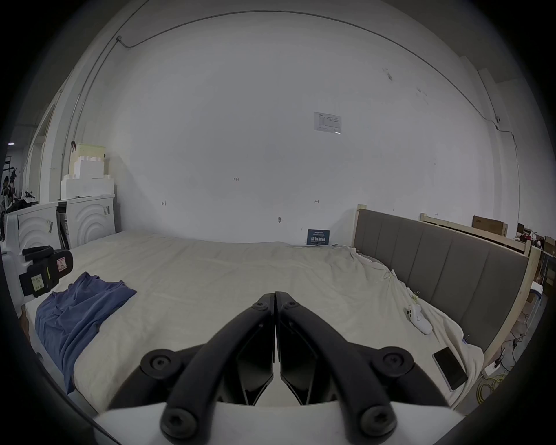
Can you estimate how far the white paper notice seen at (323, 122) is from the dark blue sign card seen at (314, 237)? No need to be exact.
90 cm
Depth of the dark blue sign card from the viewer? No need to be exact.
124 cm
